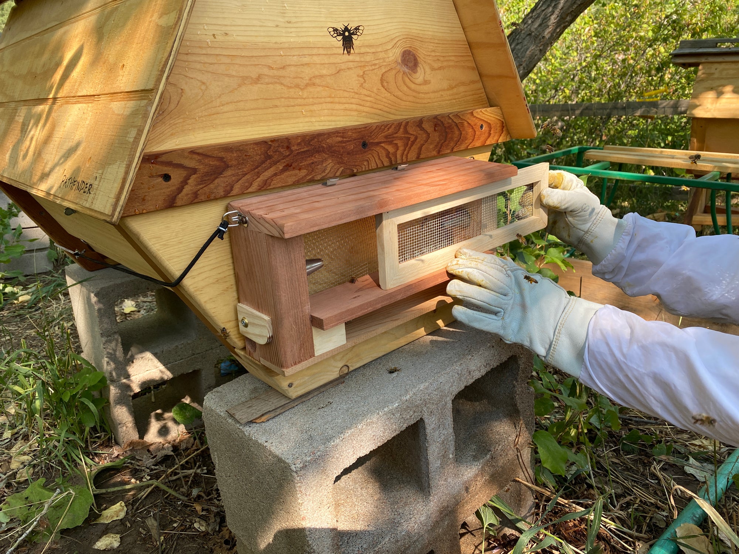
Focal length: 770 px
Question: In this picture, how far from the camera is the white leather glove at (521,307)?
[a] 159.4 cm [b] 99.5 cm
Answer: b

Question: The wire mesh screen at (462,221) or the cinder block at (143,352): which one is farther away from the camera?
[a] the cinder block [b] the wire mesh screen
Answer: a

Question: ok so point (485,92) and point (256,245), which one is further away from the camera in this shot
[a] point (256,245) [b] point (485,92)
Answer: b

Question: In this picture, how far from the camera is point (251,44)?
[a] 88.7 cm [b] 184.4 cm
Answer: a

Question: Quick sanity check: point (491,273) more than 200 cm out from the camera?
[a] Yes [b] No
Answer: b

